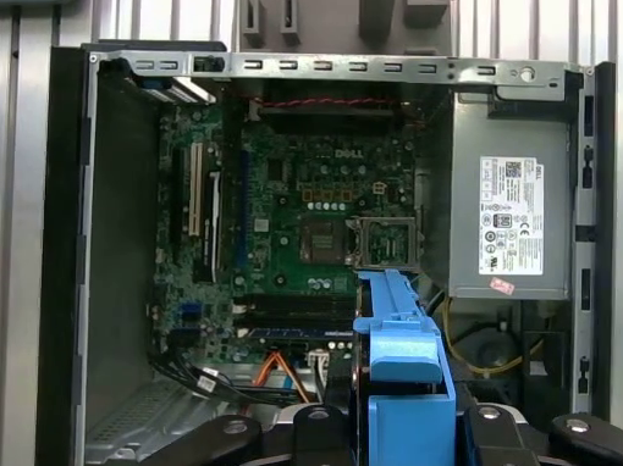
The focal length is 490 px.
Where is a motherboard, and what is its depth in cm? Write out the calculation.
Pixel: (273, 217)
Opposite edges: (158, 231), (417, 242)
Apparent size = √((417 - 158)² + (242 - 231)²) = 259 px
Actual size ≈ 24.4 cm
Distance from the camera = focal length · actual size / apparent size = 490 · 24.4 / 259 = 46.2 cm
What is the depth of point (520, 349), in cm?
46.4
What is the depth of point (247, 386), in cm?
41.1
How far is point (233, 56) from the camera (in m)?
0.30
